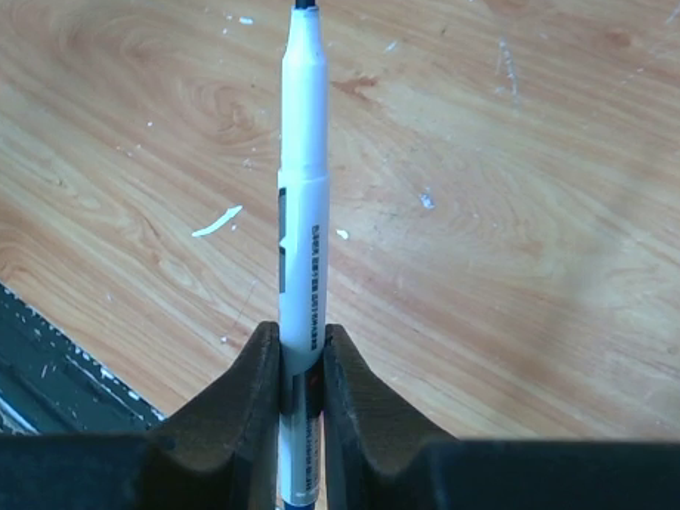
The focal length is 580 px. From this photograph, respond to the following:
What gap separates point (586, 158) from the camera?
240 mm

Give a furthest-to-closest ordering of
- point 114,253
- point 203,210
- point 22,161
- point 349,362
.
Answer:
1. point 22,161
2. point 114,253
3. point 203,210
4. point 349,362

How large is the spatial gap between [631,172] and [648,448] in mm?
226

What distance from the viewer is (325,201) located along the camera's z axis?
0.112m

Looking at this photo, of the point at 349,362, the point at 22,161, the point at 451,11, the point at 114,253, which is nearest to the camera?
the point at 349,362

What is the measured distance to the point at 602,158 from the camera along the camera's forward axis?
0.780 feet

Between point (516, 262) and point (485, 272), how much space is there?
0.53 inches

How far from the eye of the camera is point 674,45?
23.0 cm

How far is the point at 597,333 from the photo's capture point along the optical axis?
9.32 inches

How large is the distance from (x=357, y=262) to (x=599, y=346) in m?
0.109

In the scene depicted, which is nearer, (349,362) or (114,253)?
(349,362)

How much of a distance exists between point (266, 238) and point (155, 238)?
0.232 feet

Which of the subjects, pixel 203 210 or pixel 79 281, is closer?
pixel 203 210

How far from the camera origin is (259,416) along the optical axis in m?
0.087

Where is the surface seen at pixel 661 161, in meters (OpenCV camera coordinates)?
(0.125, -0.036, 0.230)

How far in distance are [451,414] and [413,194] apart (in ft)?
0.328

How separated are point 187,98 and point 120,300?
121mm

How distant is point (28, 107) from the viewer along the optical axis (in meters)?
0.356

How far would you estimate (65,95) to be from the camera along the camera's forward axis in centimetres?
34.5

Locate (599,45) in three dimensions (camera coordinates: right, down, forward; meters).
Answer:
(0.105, -0.085, 0.239)

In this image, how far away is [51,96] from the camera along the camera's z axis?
349 mm

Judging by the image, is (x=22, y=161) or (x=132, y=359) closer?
(x=132, y=359)

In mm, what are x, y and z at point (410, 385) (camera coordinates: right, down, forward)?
(32, 59, 264)
